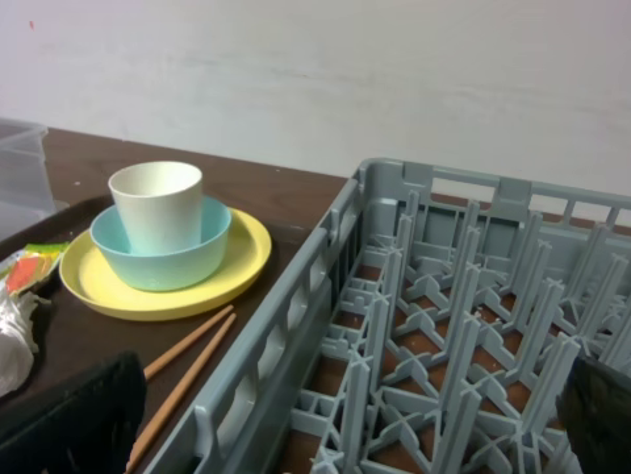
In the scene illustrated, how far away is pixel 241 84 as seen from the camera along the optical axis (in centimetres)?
62.0

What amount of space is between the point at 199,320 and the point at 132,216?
100mm

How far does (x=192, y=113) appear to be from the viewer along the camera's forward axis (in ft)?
2.19

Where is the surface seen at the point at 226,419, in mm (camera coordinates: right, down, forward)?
(-41, 84, 201)

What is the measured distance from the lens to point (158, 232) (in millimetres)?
366

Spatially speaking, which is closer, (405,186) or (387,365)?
(387,365)

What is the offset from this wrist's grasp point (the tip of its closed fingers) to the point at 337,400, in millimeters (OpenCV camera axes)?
(7, 72, 182)

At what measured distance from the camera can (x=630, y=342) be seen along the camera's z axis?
266mm

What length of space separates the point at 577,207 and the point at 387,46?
29.9cm

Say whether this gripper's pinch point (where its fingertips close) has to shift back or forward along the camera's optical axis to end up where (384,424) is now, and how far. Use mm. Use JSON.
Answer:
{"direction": "forward", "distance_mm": 173}

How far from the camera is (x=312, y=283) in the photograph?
11.86 inches

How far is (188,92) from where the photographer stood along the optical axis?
653 millimetres

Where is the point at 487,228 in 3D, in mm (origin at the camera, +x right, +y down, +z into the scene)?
(175, -9, 420)

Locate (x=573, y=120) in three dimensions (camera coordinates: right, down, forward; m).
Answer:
(0.319, -0.144, 0.498)

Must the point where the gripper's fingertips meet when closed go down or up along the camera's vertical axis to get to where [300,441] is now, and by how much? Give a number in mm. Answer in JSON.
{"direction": "down", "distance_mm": 94}

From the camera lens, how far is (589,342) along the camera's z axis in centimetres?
32.9

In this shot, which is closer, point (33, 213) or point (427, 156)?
point (33, 213)

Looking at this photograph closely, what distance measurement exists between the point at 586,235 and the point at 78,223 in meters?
0.52

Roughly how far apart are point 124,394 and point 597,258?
400 millimetres

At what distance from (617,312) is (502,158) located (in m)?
0.26

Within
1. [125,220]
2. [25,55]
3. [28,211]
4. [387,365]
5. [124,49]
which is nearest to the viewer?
[387,365]

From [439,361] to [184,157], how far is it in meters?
0.52

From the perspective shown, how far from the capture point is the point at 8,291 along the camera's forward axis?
0.37 m

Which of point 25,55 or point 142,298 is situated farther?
point 25,55

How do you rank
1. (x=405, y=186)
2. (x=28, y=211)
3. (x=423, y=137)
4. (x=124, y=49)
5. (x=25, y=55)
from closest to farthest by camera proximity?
(x=405, y=186)
(x=28, y=211)
(x=423, y=137)
(x=124, y=49)
(x=25, y=55)

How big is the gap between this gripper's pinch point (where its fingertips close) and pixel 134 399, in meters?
0.05

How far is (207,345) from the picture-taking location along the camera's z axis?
1.088ft
